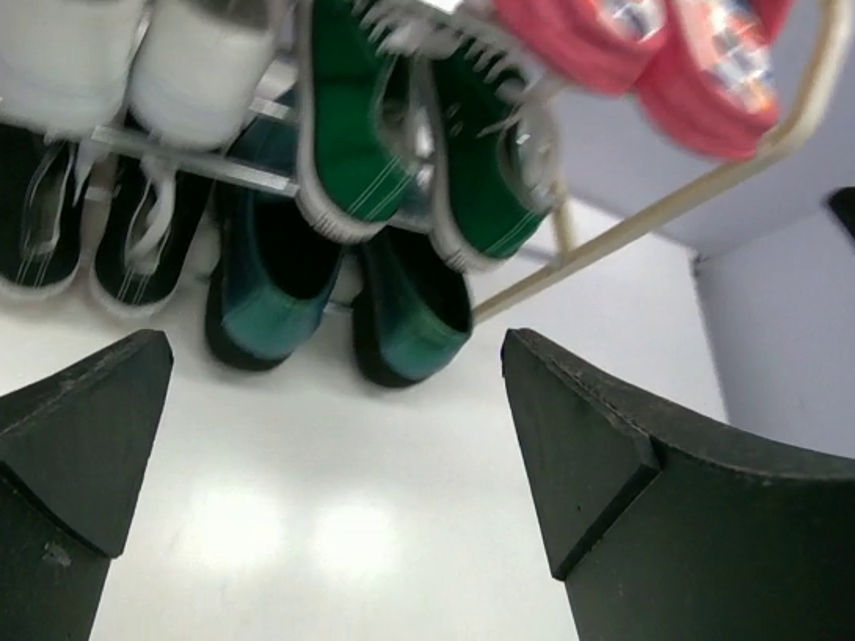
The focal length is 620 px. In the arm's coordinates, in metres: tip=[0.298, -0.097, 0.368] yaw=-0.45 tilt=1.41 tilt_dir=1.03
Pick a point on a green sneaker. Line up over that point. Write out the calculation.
Green sneaker: at (496, 146)
Going straight down, the gripper lands at: (106, 513)
Error right in the image ≈ 0.167 m
Error up in the image ≈ 0.206 m
Image right, in the arm's axes = (cos(yaw), sin(yaw)) = (cos(-0.45), sin(-0.45)) = (0.900, -0.435)
Image up, in the arm's axes = (-sin(yaw), cos(yaw)) = (0.435, 0.900)
Move = error right × image right + error up × image up = 0.167 × (0.900, -0.435) + 0.206 × (0.435, 0.900) = (0.240, 0.113) m
Target = tip + move = (0.298, -0.097) + (0.240, 0.113) = (0.538, 0.016) m
Distance to move = √(0.240² + 0.113²) = 0.265 m
Lined up already (within 0.02 m)? 0.265 ≥ 0.02, so no
